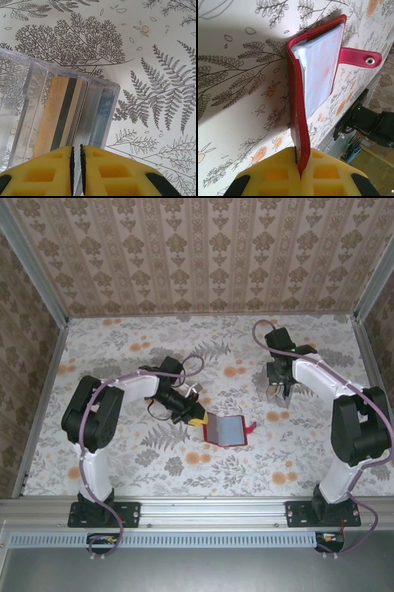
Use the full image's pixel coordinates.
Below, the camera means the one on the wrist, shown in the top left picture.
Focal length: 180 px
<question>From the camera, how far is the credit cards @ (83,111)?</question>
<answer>roughly 0.176 m</answer>
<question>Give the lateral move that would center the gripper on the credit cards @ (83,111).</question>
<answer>right: 0.007 m</answer>
